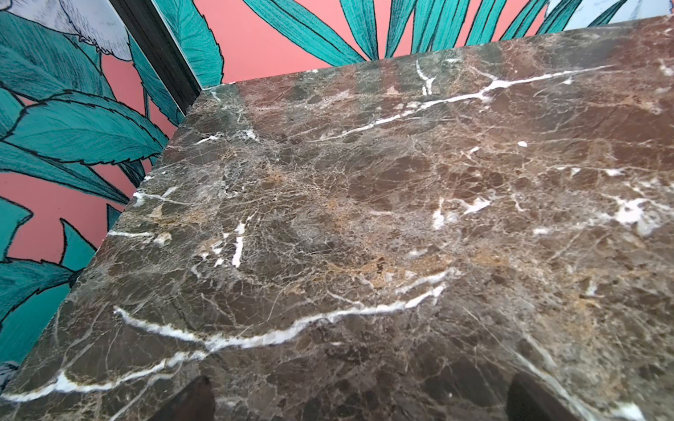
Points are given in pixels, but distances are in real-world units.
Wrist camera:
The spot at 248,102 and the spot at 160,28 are 15.1 centimetres apart.
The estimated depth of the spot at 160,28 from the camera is 40.0 centimetres.
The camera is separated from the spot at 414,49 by 39.0 centimetres.
